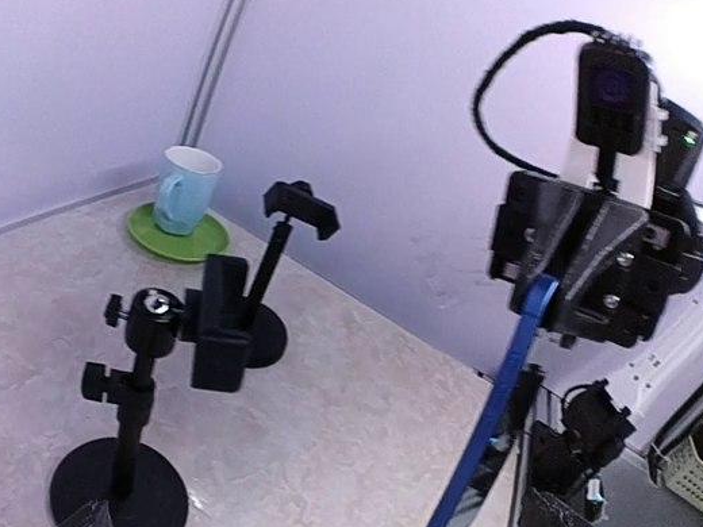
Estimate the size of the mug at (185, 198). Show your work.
Actual span ≈ 12.5 cm
Edge pixels: (178, 234), (195, 149)
Apparent span = √((195 − 178)² + (234 − 149)²) = 87 px
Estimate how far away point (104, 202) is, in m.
0.672
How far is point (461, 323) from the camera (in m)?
0.762
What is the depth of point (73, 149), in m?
0.603
